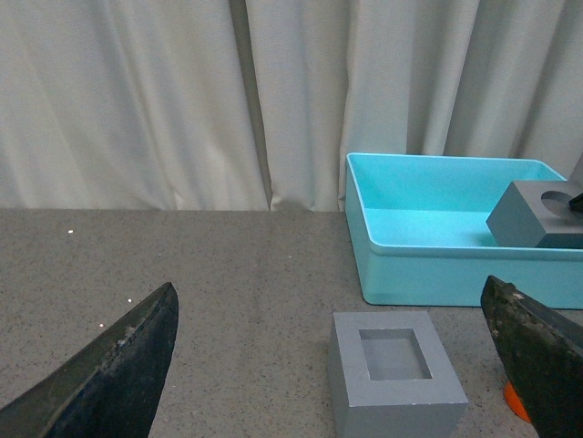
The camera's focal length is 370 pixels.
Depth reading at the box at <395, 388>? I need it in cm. The depth is 27.6 cm.
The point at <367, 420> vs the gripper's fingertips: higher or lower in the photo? In the photo, the point at <367, 420> appears lower than the gripper's fingertips.
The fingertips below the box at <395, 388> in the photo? No.
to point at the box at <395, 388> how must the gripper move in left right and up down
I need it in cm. That's 7.0 cm right and 17.9 cm down.
